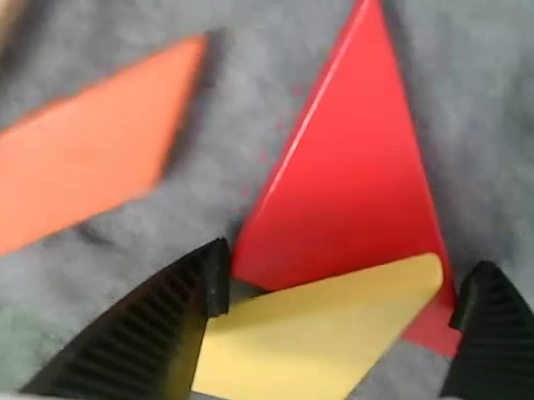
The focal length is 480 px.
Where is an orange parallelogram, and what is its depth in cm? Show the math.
Position in the image: (86, 160)
Endpoints: (70, 96), (122, 203)
Size in the image = √((122 - 70)² + (203 - 96)²) = 119 px
Real size ≈ 2.7 cm
Depth = focal length · real size / size in the image = 480 · 2.7 / 119 = 10.9 cm
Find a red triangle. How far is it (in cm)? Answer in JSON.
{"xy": [355, 170], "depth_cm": 11.0}
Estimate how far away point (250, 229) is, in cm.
11.9
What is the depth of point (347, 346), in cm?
11.7
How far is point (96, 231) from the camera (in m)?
0.13
